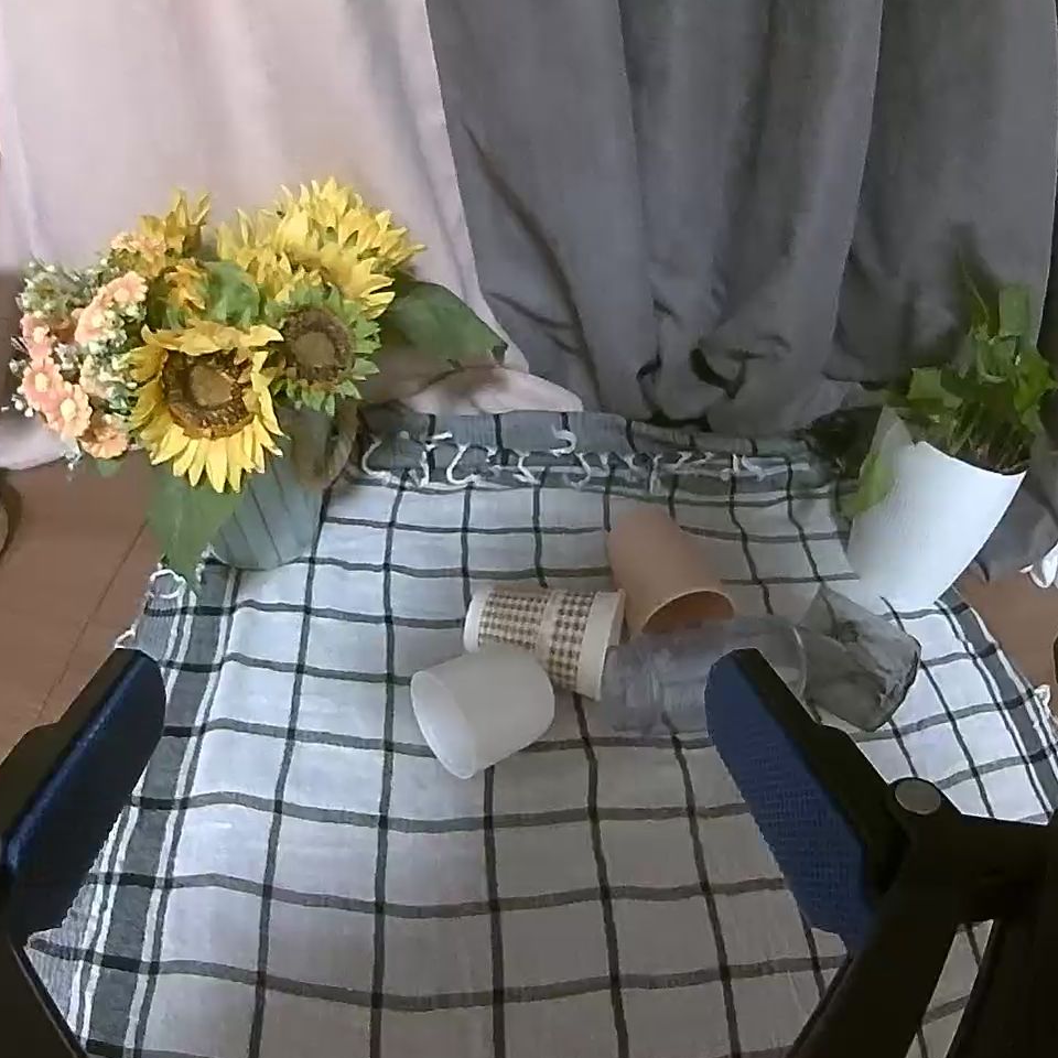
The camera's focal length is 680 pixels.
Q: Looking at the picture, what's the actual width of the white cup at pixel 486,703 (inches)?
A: 3.1 in.
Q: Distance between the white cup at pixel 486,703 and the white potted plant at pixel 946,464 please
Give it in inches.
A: 14.4 in.
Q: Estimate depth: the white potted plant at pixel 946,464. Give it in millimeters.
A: 385 mm.
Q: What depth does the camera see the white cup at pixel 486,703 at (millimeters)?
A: 355 mm.
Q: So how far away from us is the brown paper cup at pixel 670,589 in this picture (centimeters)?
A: 40.7 cm.
